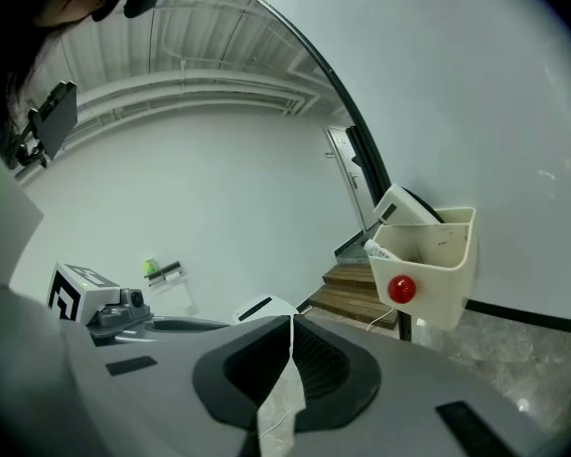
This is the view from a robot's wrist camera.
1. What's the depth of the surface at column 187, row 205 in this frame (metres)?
1.187
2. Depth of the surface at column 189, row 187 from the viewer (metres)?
1.216
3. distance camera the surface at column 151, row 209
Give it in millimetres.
1022
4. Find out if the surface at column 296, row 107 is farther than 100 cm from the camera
yes
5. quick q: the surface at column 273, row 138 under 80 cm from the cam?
no
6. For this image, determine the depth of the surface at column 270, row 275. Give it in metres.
1.477
